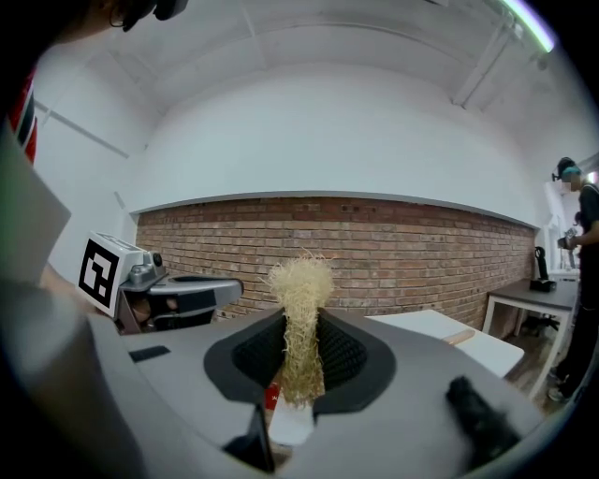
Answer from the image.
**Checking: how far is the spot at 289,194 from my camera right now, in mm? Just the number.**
824

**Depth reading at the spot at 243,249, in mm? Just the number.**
920

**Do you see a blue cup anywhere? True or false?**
false

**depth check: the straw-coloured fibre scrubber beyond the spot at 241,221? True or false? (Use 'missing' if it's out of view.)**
false

